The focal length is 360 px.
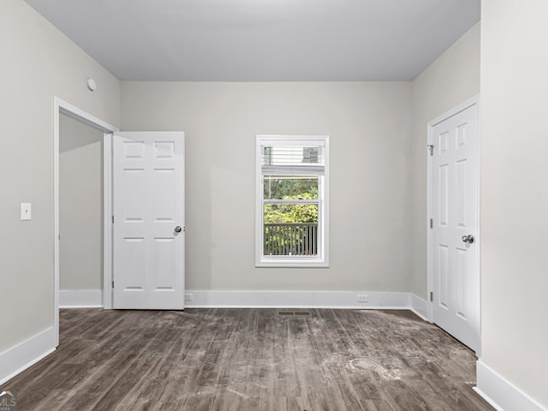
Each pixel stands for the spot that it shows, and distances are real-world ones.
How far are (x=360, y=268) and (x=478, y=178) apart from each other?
1895mm

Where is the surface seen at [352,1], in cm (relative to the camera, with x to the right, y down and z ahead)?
(60, -158, 280)

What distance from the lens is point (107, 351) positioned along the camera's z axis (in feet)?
10.0

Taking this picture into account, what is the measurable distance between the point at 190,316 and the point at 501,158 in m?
3.38

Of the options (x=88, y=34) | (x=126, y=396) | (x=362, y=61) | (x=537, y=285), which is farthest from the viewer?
(x=362, y=61)

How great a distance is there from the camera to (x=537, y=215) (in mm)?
1964

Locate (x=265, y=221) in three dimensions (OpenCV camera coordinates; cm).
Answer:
(-12, 21, 470)

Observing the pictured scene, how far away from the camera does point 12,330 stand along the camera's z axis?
261 cm

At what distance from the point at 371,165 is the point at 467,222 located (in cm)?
154

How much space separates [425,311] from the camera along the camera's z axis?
4117mm

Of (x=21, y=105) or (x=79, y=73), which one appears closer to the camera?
(x=21, y=105)

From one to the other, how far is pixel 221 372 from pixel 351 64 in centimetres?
336

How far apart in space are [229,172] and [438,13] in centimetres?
274

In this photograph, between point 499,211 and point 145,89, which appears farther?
point 145,89

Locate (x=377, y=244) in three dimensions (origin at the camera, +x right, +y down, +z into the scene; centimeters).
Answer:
(131, 49, 460)

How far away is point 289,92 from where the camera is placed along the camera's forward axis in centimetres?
459

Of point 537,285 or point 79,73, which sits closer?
point 537,285

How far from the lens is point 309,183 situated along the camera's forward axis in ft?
15.6

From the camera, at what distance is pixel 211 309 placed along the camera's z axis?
440 cm

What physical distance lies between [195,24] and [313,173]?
2.29 meters

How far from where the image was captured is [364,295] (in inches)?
179

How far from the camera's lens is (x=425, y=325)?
3.86 m

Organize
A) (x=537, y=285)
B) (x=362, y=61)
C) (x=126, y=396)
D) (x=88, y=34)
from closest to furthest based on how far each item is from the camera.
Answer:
1. (x=537, y=285)
2. (x=126, y=396)
3. (x=88, y=34)
4. (x=362, y=61)
